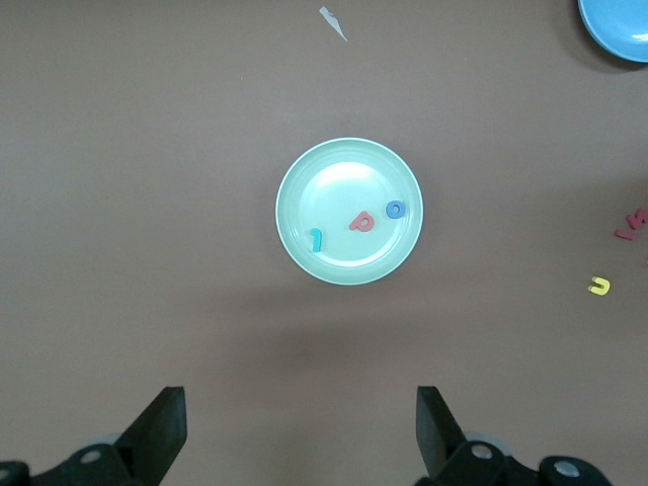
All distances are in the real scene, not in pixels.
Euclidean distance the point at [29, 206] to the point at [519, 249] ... 697mm
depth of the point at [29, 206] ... 547mm
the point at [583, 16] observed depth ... 503mm
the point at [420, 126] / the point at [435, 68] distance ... 78mm
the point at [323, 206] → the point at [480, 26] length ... 318mm
